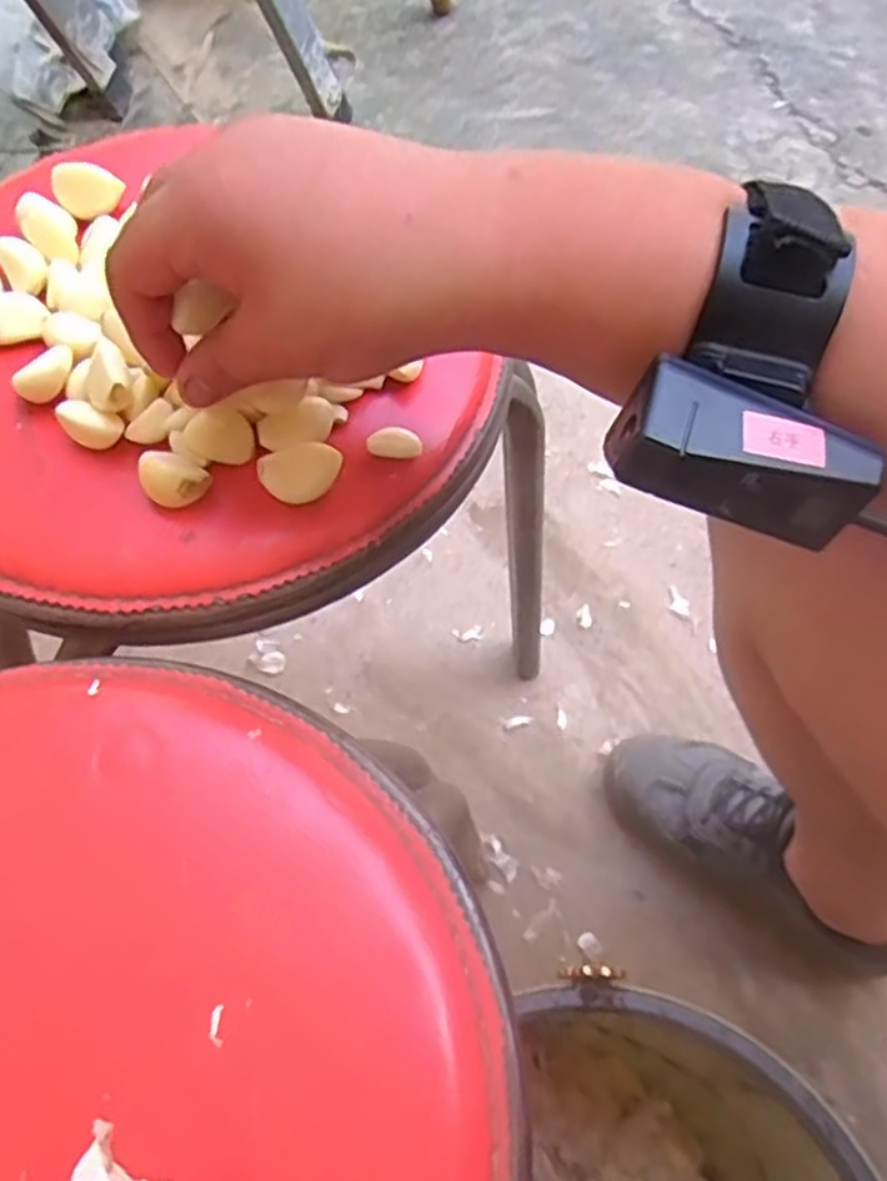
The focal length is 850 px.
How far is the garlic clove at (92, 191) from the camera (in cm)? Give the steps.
Endpoints: (51, 188), (125, 188)
True size ≈ 3.4 cm
Size in pixels = 125 − 51 = 74 px
Depth = focal length × true size ÷ size in pixels = 850 × 3.4 ÷ 74 = 39.1 cm
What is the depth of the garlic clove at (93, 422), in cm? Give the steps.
Endpoints: (54, 411), (120, 439)
True size ≈ 2.8 cm
Size in pixels = √((120 − 54)² + (439 − 411)²) = 72 px
Depth = focal length × true size ÷ size in pixels = 850 × 2.8 ÷ 72 = 33.1 cm
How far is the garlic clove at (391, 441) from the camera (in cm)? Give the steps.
Endpoints: (366, 444), (422, 444)
True size ≈ 2.3 cm
Size in pixels = 422 − 366 = 56 px
Depth = focal length × true size ÷ size in pixels = 850 × 2.3 ÷ 56 = 34.9 cm
